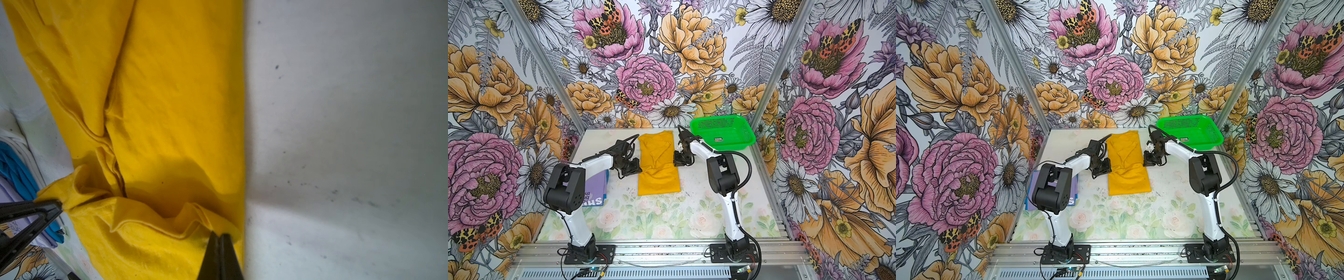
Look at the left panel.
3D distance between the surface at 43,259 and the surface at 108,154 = 0.756 m
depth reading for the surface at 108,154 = 0.146 m
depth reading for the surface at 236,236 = 0.101 m
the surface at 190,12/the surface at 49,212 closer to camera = the surface at 190,12
